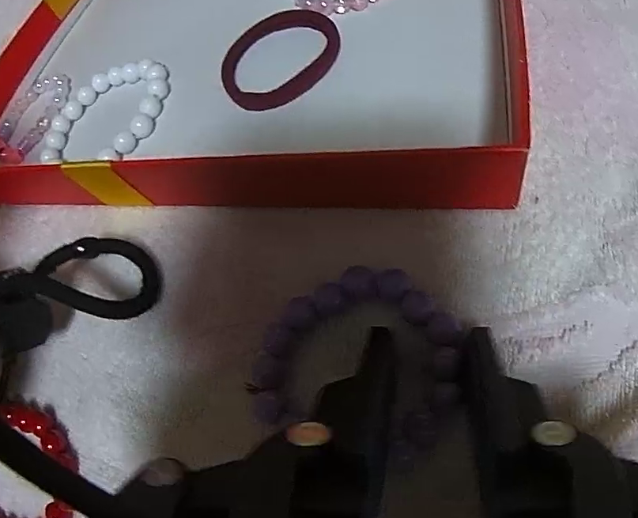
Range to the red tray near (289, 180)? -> 0.139 m
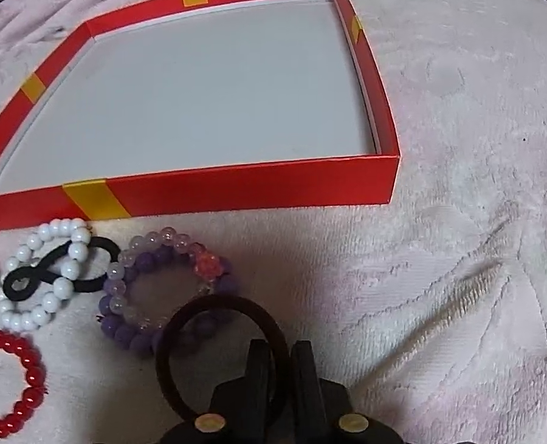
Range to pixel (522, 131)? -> 0.198 m
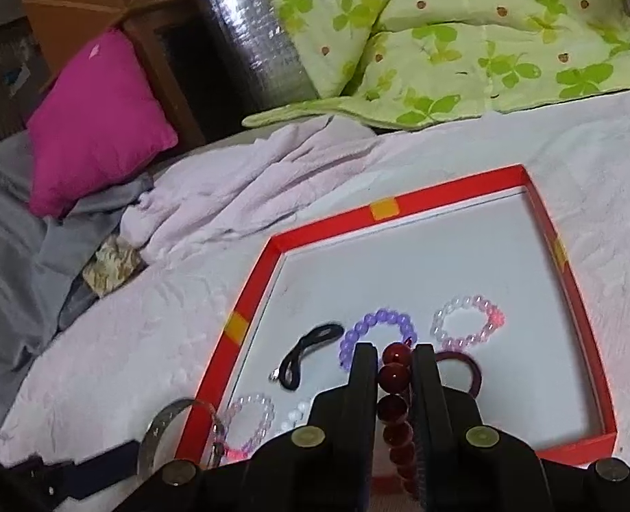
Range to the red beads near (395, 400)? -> 0.119 m
